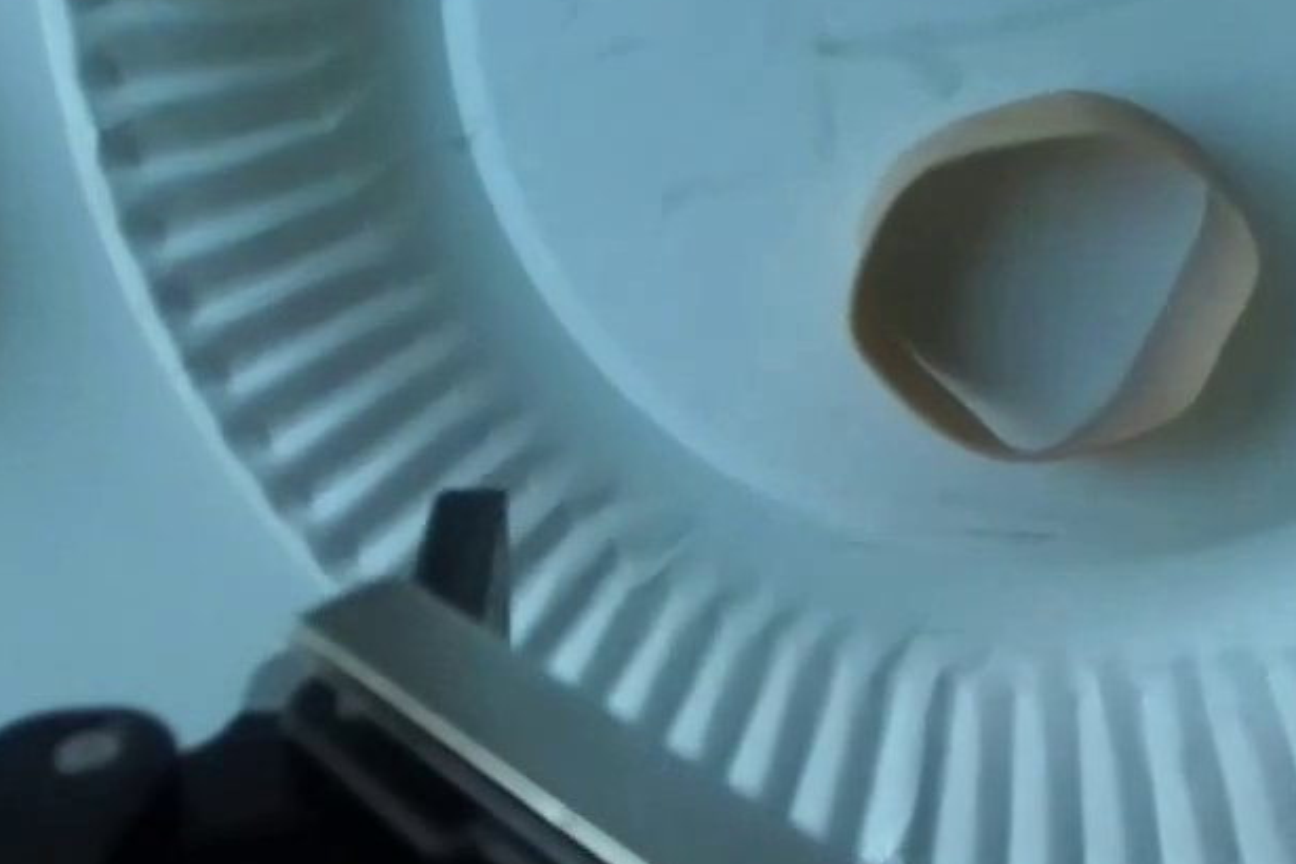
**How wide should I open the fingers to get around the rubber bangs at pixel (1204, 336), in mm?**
44 millimeters

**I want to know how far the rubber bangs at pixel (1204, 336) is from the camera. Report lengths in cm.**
17.7 centimeters

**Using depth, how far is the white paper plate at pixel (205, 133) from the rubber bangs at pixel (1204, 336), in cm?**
11.9 centimeters

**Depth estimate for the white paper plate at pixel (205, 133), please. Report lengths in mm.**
183 millimeters

